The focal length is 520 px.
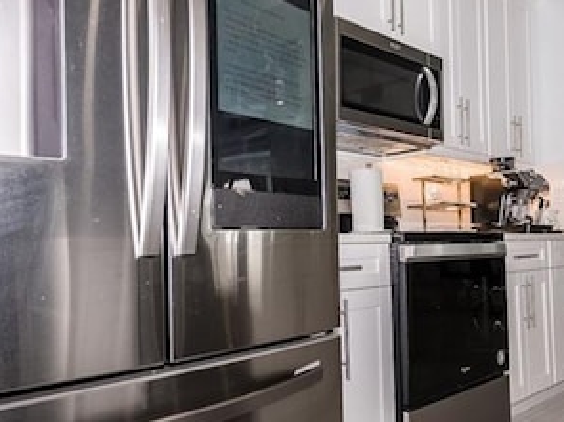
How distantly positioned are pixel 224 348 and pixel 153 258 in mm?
220

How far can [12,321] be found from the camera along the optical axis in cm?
70

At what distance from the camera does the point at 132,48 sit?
83cm

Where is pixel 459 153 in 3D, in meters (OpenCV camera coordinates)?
(1.02, -0.33, 2.94)

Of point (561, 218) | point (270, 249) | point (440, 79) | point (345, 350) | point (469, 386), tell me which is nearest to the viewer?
point (270, 249)

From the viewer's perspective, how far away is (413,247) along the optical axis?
1.92 meters

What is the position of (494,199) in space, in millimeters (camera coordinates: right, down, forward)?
(1327, -69, 3205)

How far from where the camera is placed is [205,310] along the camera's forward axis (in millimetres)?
903

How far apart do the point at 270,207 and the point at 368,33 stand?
4.66ft

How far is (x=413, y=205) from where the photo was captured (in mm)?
2935

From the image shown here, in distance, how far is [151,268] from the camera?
834mm

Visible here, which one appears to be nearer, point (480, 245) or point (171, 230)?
point (171, 230)

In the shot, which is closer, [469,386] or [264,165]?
[264,165]

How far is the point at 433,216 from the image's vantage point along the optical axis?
3.05 meters

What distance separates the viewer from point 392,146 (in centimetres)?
258

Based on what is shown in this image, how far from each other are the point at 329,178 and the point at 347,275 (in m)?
0.64

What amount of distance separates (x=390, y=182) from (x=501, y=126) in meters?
0.95

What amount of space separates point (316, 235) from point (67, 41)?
2.01 ft

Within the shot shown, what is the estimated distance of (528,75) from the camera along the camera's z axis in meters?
3.51

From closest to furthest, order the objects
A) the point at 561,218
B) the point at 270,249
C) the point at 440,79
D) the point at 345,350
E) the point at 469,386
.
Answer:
the point at 270,249, the point at 345,350, the point at 469,386, the point at 440,79, the point at 561,218

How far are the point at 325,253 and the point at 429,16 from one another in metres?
1.99

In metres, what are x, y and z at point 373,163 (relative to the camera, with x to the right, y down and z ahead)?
(0.49, -0.25, 2.72)
